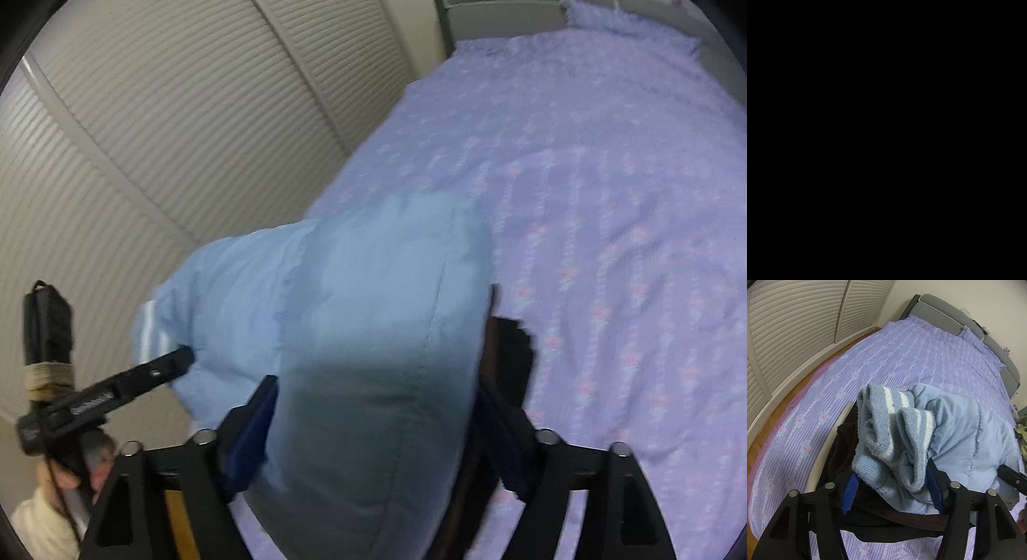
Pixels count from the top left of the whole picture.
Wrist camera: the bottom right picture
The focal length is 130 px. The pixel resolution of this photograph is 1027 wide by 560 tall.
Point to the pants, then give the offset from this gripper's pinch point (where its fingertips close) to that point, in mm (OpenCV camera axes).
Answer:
(963,435), offset (67, -27, -24)

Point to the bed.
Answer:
[897, 351]

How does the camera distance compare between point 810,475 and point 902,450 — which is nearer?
point 902,450

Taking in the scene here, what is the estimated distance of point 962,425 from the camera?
10.5cm

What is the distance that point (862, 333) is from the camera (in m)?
1.521

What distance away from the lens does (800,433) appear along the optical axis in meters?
0.266

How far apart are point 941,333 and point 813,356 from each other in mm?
1244

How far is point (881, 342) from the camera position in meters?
0.580

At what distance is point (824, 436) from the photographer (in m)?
0.284

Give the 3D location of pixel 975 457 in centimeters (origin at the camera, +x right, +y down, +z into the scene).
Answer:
(8.6, 3.5, 10.4)

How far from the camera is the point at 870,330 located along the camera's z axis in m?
1.669

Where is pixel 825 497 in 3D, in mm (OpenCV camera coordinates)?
(-36, 44, 60)

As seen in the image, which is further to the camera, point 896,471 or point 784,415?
point 784,415

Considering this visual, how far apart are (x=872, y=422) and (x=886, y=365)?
0.439 metres

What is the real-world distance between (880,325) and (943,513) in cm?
229.6

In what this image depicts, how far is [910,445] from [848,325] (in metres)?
1.601

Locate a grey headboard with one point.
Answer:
(948, 312)

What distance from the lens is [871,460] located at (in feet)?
0.302

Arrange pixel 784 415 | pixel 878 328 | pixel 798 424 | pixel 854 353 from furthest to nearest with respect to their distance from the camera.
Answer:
pixel 878 328 > pixel 854 353 > pixel 784 415 > pixel 798 424

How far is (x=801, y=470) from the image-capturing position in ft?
0.754
